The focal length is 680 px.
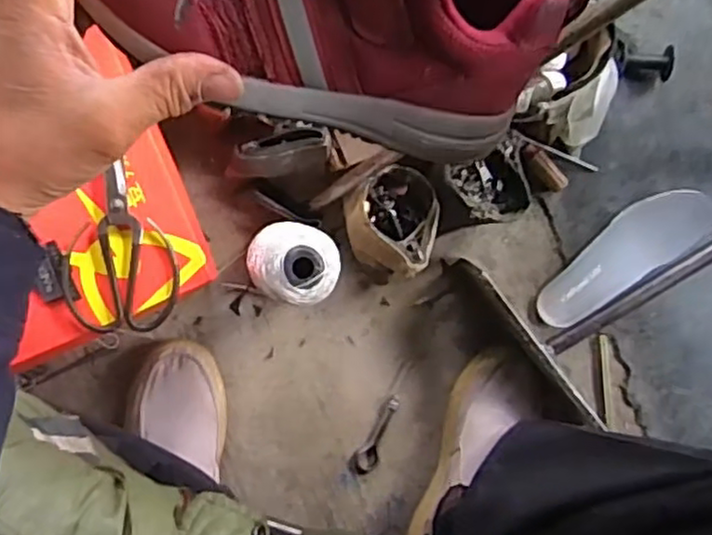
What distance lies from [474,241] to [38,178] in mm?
537

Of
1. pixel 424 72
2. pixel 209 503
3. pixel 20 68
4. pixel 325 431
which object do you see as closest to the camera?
pixel 20 68

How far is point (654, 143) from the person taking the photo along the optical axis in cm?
73.3

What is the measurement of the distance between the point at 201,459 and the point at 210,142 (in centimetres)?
30.3

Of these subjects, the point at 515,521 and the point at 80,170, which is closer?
the point at 80,170

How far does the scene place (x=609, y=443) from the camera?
552 millimetres

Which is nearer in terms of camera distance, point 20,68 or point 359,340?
point 20,68

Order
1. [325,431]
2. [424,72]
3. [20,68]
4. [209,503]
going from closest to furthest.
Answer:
[20,68], [424,72], [209,503], [325,431]

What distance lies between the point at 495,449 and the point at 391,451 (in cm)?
11.9

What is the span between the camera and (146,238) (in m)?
0.563

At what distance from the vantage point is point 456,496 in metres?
0.657

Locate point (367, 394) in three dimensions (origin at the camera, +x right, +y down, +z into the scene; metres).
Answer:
(0.011, 0.135, 0.726)

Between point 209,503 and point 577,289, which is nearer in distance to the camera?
point 209,503

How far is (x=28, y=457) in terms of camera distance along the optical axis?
341 mm

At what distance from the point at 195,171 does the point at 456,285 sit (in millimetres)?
304

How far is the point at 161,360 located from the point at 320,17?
0.442m

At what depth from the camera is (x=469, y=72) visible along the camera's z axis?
1.007ft

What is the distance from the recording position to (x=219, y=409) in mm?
668

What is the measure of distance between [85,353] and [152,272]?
15.3cm

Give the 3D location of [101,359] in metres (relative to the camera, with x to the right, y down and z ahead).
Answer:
(-0.251, 0.091, 0.661)

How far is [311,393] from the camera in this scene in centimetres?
71.1

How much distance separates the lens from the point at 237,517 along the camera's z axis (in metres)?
0.388

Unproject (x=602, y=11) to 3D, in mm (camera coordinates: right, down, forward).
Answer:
(154, -160, 439)
